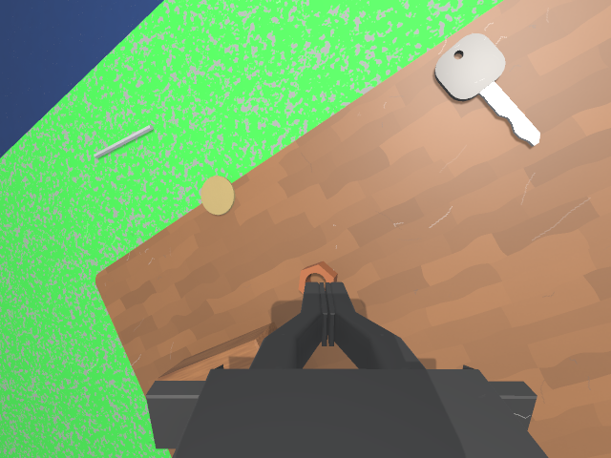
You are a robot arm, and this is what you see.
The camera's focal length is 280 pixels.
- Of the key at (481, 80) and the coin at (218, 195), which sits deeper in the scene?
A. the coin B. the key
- A.
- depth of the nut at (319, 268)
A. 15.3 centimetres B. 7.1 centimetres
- A.
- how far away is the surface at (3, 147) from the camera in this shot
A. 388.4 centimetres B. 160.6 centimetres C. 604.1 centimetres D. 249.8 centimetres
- B.
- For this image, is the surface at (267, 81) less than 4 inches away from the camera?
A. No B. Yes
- A.
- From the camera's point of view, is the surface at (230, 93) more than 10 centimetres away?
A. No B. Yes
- B.
